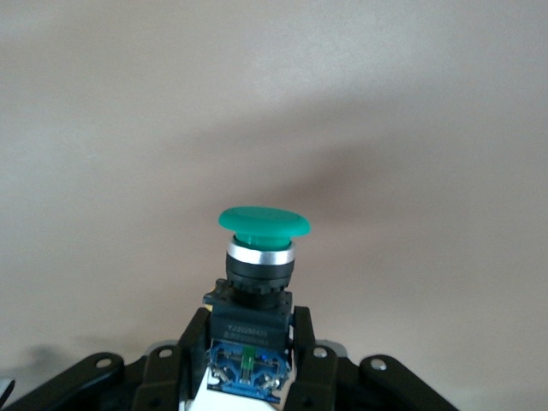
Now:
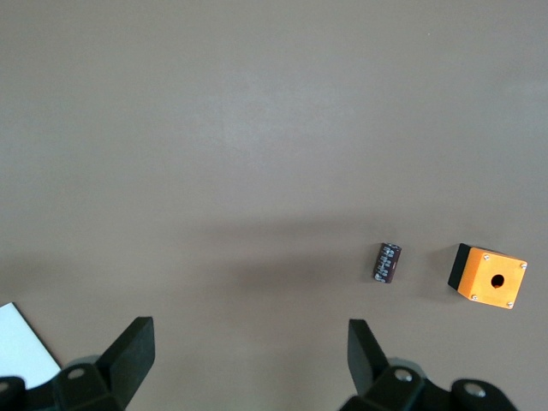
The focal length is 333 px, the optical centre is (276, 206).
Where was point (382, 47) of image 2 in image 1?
out of view
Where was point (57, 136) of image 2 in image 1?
[222, 165]
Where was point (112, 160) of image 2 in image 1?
[299, 183]
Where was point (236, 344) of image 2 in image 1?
[482, 375]
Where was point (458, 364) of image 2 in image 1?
out of view
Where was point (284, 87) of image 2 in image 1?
out of view
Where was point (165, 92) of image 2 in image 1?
[365, 72]
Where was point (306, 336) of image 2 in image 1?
out of view
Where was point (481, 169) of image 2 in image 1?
out of view
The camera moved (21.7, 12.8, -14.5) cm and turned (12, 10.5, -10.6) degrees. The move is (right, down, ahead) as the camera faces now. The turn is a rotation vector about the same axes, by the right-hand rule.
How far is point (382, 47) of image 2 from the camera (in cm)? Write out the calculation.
Same point in image 1: out of view, so can't triangulate
Depth by eye ≈ 51.1 cm
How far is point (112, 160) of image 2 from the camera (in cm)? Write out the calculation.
Same point in image 1: (299, 183)
Lens distortion: small
Corrected for the turn = (299, 183) rotated by (-12, -10.5, 10.6) degrees = (235, 252)
Shift in x = 235 - 112 = 123 px
Pixels from centre = 235 - 276 = -41 px
Depth = (focal length × move right - pixels from centre × move ahead) / shift = (333 × 21.7 - (-41) × (-14.5)) / 123 = (7226.1 - 594.5) / 123 = 6631.6 / 123 = 53.9 cm
